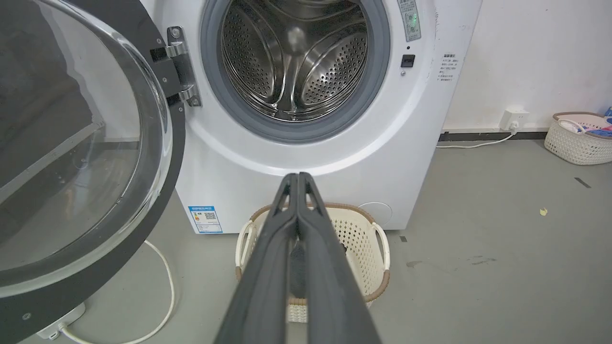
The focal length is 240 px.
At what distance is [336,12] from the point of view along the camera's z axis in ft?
2.135

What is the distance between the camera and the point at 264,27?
70.1 cm

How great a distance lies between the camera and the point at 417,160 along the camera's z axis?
0.522m

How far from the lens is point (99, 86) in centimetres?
28.8

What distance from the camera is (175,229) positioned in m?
0.726

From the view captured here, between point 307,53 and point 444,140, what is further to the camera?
point 444,140

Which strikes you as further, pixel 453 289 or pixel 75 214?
pixel 453 289

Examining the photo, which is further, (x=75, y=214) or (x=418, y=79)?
(x=418, y=79)

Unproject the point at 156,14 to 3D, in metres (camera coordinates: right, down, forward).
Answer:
(-0.241, -0.250, 0.367)

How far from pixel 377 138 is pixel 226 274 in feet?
1.652

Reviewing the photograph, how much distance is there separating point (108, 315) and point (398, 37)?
857 millimetres

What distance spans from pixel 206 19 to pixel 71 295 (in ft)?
1.475

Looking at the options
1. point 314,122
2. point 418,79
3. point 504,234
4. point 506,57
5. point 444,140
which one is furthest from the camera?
point 444,140

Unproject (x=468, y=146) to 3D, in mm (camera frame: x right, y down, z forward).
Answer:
(761, -94, 1056)

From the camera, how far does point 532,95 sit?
97.9 cm

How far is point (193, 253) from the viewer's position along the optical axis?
648 mm

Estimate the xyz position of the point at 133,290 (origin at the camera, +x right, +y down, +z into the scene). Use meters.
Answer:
(-0.431, 0.312, 0.568)

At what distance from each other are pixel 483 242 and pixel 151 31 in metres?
0.917

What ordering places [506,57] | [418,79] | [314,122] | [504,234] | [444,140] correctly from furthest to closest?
1. [444,140]
2. [506,57]
3. [504,234]
4. [314,122]
5. [418,79]

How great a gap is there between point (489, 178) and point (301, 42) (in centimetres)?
86.4

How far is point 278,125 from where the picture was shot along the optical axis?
0.510m

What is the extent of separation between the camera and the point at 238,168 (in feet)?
1.748

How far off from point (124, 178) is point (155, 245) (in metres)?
0.432
